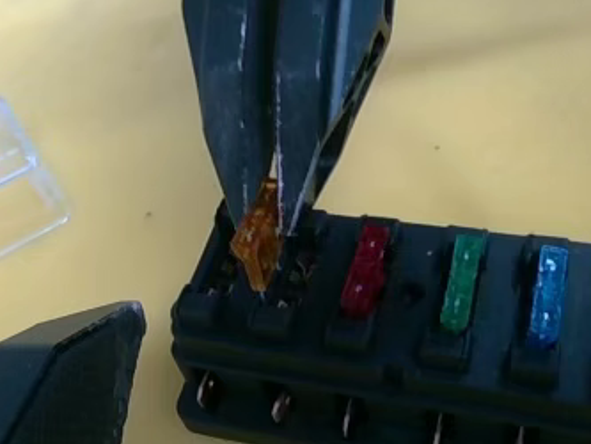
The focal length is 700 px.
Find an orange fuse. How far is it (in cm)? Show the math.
Pixel: (254, 244)
Edges: (246, 275), (276, 185)
Size in the image = √((276 - 246)² + (275 - 185)²) = 95 px
Actual size ≈ 1.7 cm
Distance from the camera = focal length × actual size / size in the image = 700 × 1.7 / 95 = 12.5 cm
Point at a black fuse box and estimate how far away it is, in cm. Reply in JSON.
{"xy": [503, 407], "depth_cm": 12.7}
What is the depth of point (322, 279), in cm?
14.2
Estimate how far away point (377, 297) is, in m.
0.136
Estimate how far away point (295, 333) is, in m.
0.136
